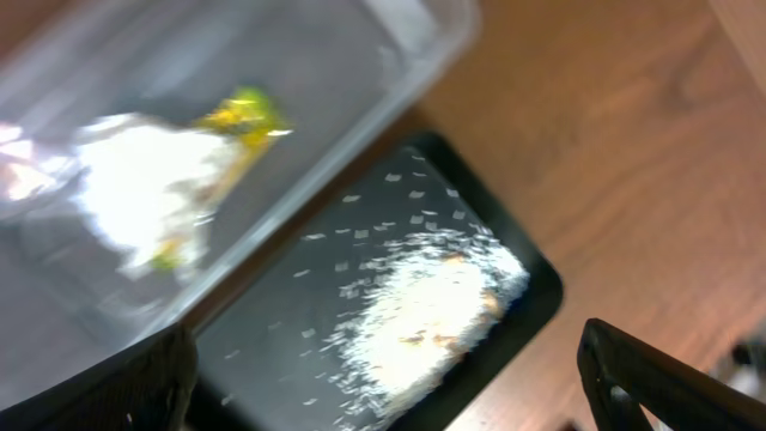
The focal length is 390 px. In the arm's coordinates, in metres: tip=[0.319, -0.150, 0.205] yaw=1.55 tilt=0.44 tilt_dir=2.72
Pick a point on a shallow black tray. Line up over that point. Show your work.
Shallow black tray: at (265, 381)
Spot straight below the gripper: (331, 250)
Error right in the image ≈ -0.053 m
Error up in the image ≈ -0.105 m
Image right, in the arm's axes = (cos(yaw), sin(yaw)) = (cos(1.55), sin(1.55)) = (0.021, 1.000)
Image up, in the arm's axes = (-sin(yaw), cos(yaw)) = (-1.000, 0.021)
Move = error right × image right + error up × image up = -0.053 × (0.021, 1.000) + (-0.105) × (-1.000, 0.021) = (0.104, -0.055) m
Goal = tip + move = (0.319, -0.150) + (0.104, -0.055) = (0.423, -0.205) m
Length of the move = √(0.104² + (-0.055)²) = 0.118 m
Lined up before the move (within 0.02 m)? 0.118 ≥ 0.02, so no
